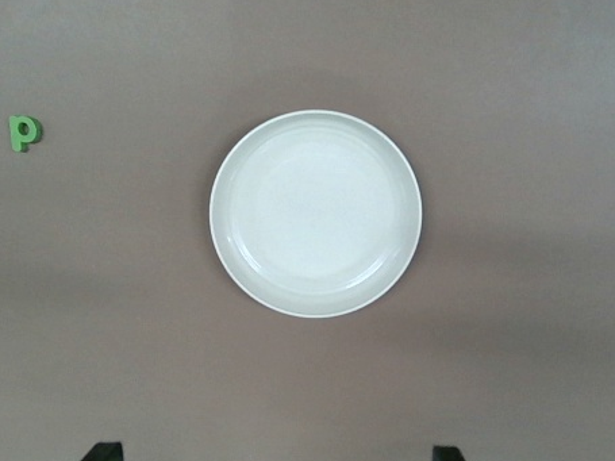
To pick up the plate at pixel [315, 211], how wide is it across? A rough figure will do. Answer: 20 cm.
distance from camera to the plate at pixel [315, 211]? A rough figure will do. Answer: 51 cm.
